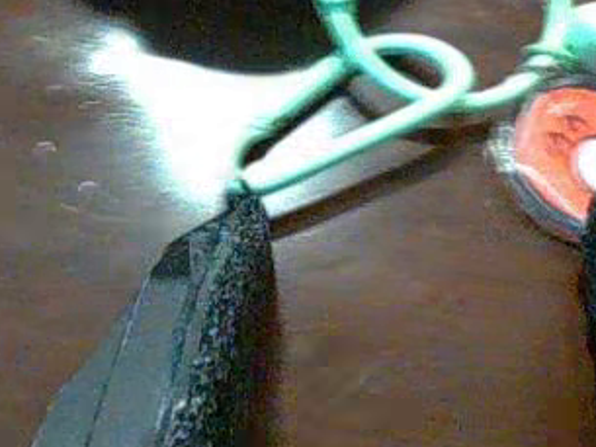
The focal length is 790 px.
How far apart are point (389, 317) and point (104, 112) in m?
0.054

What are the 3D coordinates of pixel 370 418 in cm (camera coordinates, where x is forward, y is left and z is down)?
(10.5, -0.9, 2.5)

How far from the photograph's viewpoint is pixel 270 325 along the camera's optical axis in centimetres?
11.0

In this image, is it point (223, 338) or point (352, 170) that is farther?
point (352, 170)

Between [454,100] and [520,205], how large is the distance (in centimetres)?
1.9

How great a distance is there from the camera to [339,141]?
11.1 cm

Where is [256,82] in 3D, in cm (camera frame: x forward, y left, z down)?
(12.4, 0.6, -2.2)

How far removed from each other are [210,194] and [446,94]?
0.037 m

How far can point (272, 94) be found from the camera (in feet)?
0.406

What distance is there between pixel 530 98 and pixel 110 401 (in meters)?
0.079

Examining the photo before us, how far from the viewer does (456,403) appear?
106mm

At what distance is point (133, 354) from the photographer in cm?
7.9

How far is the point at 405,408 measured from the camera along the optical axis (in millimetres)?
106

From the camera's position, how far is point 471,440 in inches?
4.08

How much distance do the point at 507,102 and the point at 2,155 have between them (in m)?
0.076

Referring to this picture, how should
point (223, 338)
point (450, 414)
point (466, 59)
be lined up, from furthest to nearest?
1. point (466, 59)
2. point (450, 414)
3. point (223, 338)

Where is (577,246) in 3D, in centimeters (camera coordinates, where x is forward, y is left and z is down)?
(11.4, -4.1, 0.4)

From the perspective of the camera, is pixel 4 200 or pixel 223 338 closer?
pixel 223 338

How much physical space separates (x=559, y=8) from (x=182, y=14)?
2.41 inches

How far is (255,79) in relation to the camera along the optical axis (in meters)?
0.125

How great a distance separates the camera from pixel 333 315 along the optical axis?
0.364ft

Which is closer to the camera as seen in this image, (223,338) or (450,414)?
(223,338)

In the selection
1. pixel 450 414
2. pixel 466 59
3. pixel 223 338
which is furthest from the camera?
pixel 466 59
